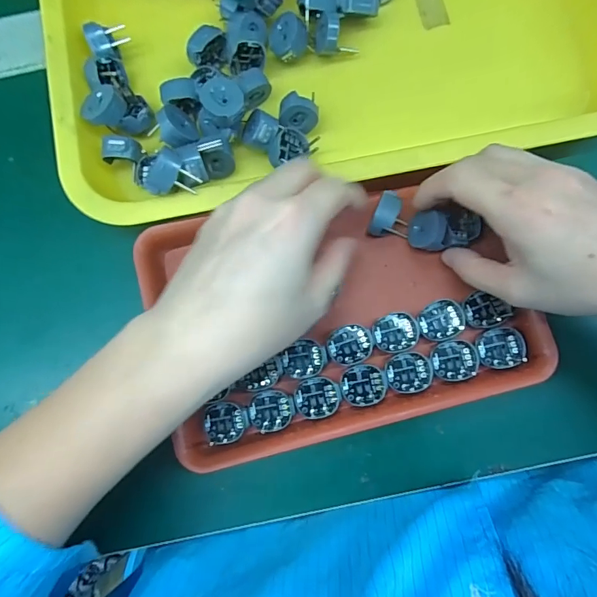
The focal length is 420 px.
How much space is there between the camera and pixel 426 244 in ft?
0.883

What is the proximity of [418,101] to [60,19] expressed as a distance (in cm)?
25.4

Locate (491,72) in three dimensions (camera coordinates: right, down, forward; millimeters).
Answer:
(135, -158, 297)

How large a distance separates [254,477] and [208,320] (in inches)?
5.05

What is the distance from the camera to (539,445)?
0.267 m

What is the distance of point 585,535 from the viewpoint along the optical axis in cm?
20.9

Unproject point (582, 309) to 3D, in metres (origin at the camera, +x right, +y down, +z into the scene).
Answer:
(0.141, 0.006, 0.211)

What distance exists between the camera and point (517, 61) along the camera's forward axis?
0.292 metres

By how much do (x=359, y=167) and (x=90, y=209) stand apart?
172mm

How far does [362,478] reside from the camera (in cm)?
26.8

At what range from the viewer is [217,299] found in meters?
0.186

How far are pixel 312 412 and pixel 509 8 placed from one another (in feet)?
1.022

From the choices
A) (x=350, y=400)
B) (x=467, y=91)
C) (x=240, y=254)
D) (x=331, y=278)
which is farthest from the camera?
(x=467, y=91)

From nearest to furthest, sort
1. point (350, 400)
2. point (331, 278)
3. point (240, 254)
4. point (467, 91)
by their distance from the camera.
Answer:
point (240, 254)
point (331, 278)
point (350, 400)
point (467, 91)

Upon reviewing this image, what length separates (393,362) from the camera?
0.269 metres

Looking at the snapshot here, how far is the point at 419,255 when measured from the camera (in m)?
0.285

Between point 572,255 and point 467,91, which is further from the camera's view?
point 467,91

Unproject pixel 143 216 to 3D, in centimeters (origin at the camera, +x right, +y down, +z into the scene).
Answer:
(-9.8, -5.2, 26.7)

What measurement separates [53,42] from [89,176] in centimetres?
9.6

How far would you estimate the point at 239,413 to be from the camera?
266 millimetres

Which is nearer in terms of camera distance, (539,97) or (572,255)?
(572,255)

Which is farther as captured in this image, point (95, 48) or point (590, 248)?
point (95, 48)
